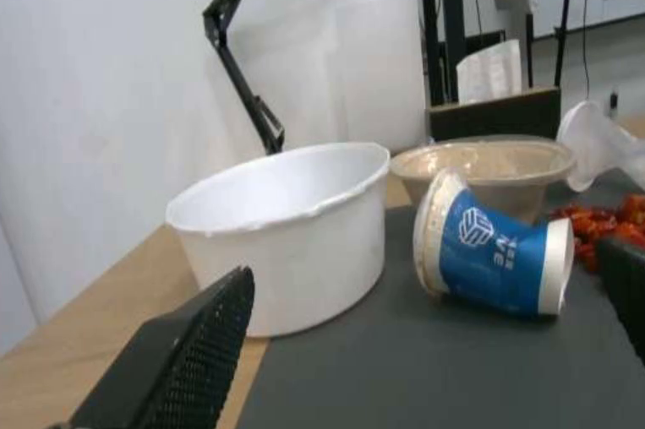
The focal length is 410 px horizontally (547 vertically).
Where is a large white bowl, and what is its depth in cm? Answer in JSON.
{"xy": [295, 216], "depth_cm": 32.7}
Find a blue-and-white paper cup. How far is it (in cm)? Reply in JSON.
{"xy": [476, 254], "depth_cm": 32.4}
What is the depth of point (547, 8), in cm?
251.9
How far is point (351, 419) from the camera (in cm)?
28.4
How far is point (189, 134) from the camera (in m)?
0.855
